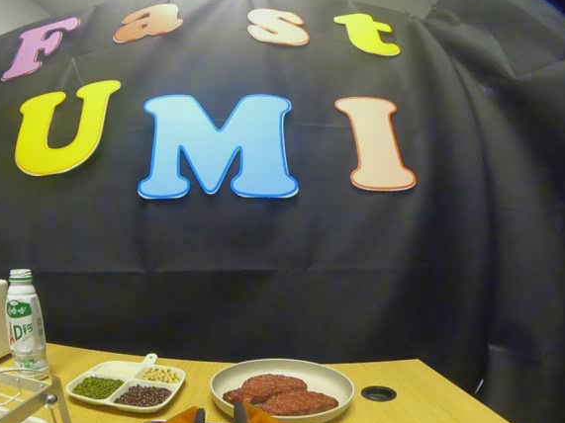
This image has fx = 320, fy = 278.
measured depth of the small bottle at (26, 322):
33 centimetres.
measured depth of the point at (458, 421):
28 centimetres.
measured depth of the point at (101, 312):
59 centimetres.
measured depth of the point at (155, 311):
61 centimetres.
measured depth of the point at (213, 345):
61 centimetres.
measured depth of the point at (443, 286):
70 centimetres.
